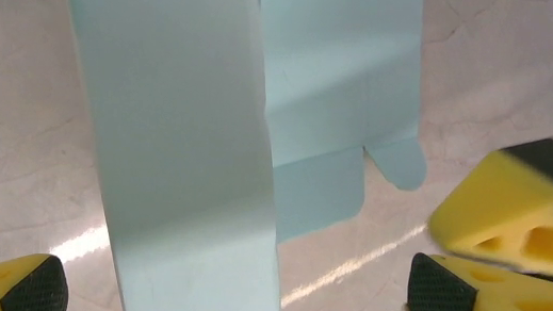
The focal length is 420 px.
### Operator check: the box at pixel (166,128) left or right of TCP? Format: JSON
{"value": "left"}

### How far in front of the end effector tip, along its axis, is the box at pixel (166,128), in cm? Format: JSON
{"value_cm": 1.1}

